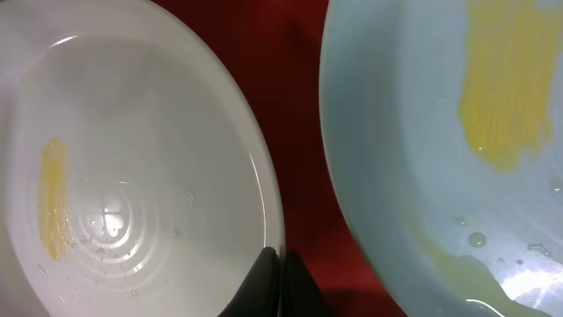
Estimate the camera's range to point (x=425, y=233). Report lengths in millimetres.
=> 94
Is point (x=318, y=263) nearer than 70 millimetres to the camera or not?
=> No
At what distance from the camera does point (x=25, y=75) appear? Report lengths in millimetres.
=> 140
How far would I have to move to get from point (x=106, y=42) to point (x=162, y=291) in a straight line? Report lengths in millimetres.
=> 113
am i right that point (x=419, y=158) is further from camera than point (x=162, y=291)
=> No
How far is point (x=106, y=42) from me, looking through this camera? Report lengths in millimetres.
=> 126
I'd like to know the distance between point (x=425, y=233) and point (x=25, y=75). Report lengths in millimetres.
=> 191
